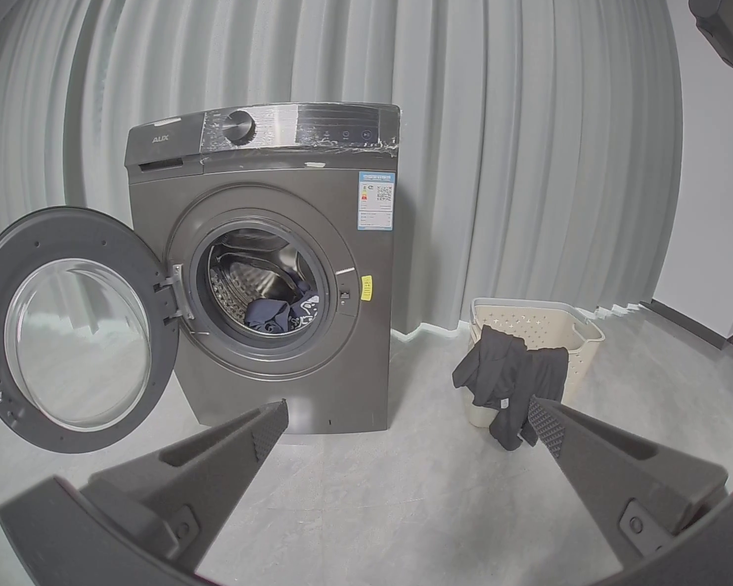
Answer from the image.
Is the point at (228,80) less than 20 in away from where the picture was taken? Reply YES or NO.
NO.
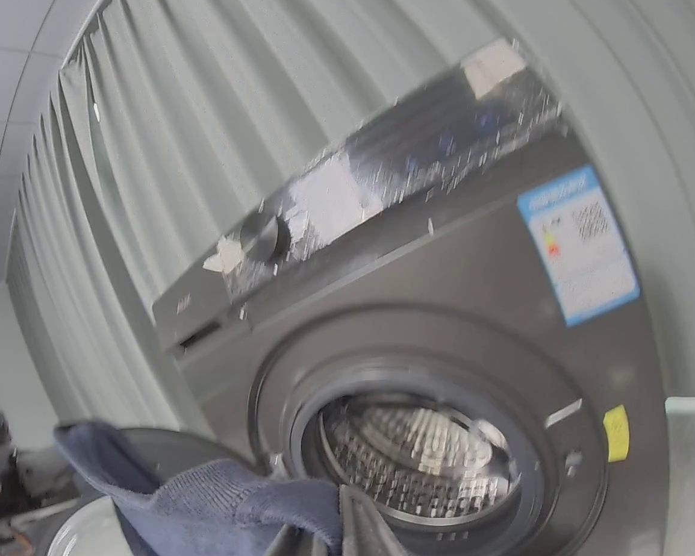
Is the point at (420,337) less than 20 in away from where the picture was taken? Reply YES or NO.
YES.
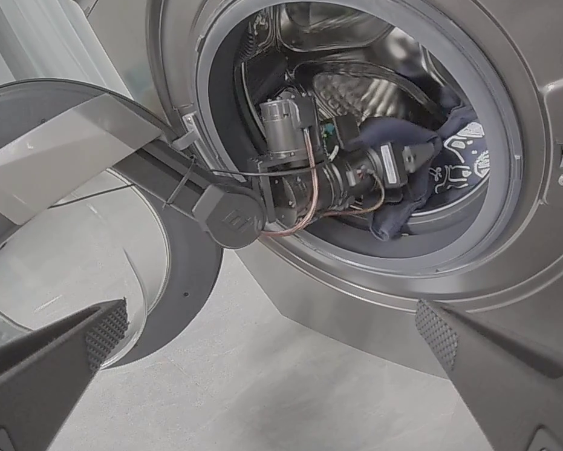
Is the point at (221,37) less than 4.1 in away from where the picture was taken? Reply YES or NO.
NO.
